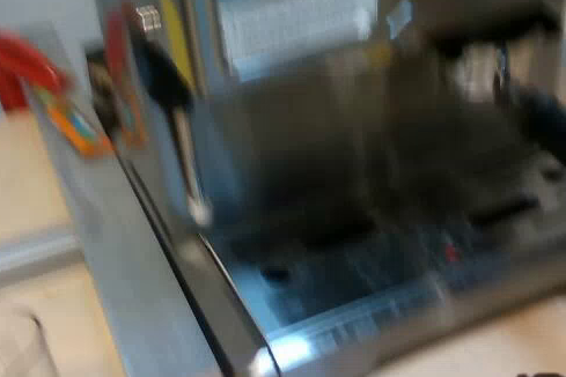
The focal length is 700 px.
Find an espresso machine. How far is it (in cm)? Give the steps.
Position in the image: (355, 177)
Edges: (149, 217), (560, 43)
Apparent span = sqrt((560 - 149)^2 + (217 - 43)^2) = 446 px
Actual span: about 29.9 cm
Distance = focal length * actual span / apparent span = 700 * 29.9 / 446 = 46.9 cm
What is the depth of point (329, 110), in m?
0.47
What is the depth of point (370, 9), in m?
0.37
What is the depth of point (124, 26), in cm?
40.2
